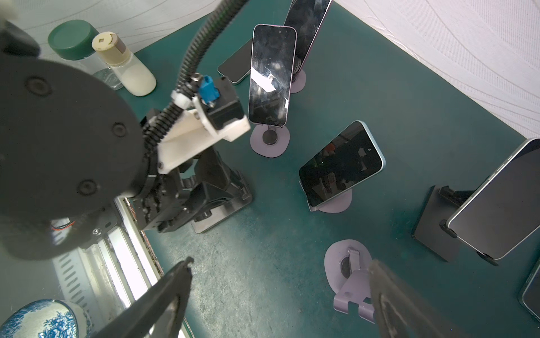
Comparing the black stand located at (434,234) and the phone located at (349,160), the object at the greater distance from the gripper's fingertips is the black stand.
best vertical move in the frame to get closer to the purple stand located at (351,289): down
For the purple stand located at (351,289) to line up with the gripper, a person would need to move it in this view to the left.
